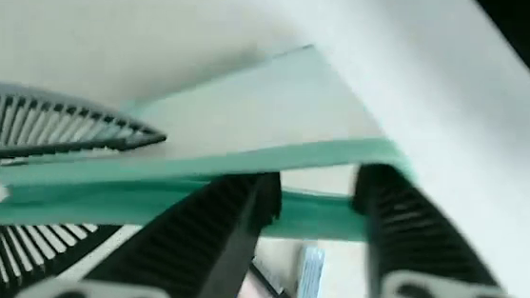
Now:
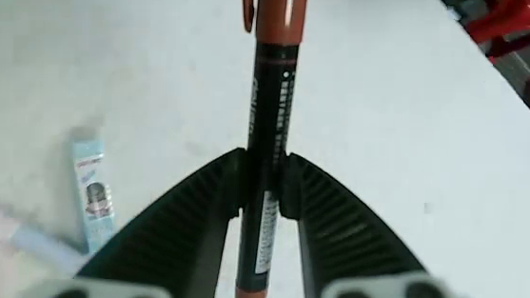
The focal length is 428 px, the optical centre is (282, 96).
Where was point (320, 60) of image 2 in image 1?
[512, 175]
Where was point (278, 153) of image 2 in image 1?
moved
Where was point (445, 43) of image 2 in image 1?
out of view
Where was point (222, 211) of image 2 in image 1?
on the gripper
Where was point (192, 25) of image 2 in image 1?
[400, 129]
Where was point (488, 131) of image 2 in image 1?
out of view
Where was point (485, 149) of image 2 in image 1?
out of view
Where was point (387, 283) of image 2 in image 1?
on the gripper
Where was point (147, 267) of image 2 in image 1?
on the gripper
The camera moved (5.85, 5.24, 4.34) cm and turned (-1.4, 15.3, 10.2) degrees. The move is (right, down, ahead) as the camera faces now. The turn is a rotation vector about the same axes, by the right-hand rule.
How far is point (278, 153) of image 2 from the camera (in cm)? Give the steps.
Match in image 1: it moved, so can't triangulate
Depth by eye ~ 12.8 cm
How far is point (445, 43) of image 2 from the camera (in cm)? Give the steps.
Match in image 1: out of view, so can't triangulate
Depth by eye ~ 36.6 cm
